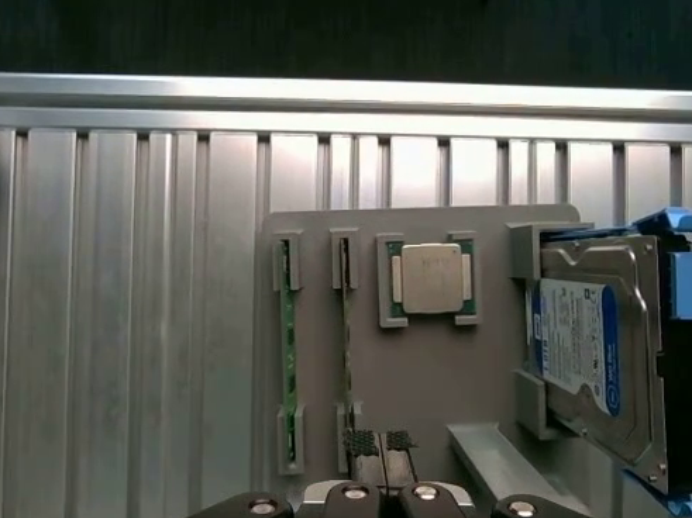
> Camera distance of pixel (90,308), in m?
0.365
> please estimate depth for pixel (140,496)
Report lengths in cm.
36.5
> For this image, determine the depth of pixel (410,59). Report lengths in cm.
122.9
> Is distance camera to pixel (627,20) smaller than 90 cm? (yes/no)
no
